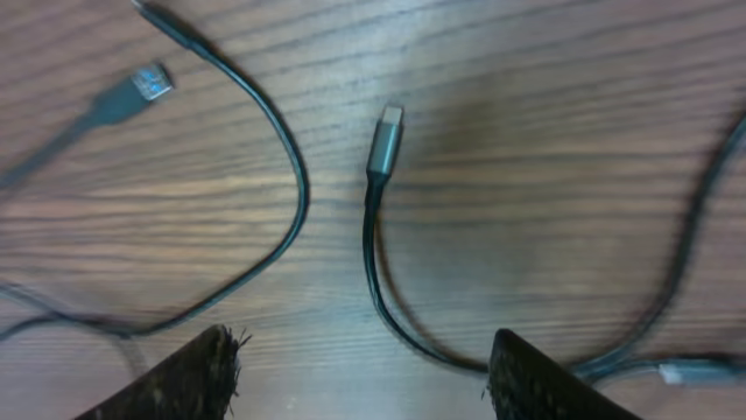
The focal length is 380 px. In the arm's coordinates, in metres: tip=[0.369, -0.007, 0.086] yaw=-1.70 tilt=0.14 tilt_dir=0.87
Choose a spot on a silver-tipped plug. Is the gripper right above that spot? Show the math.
Silver-tipped plug: at (387, 139)
Spot straight below the gripper: (393, 218)
Gap right in the image ≈ -0.003 m
Gap up in the image ≈ 0.038 m
Image right, in the arm's axes = (cos(yaw), sin(yaw)) = (cos(-1.70), sin(-1.70)) = (-0.129, -0.992)
Image up, in the arm's axes = (-sin(yaw), cos(yaw)) = (0.992, -0.129)
Move = gap right * image right + gap up * image up = -0.003 * (-0.129, -0.992) + 0.038 * (0.992, -0.129) = (0.038, -0.002) m
Target = tip + move = (0.369, -0.007) + (0.038, -0.002) = (0.407, -0.009) m
Length of the move = sqrt(0.038^2 + (-0.002)^2) = 0.038 m
Lined up (within 0.02 m)? 0.038 >= 0.02, so no
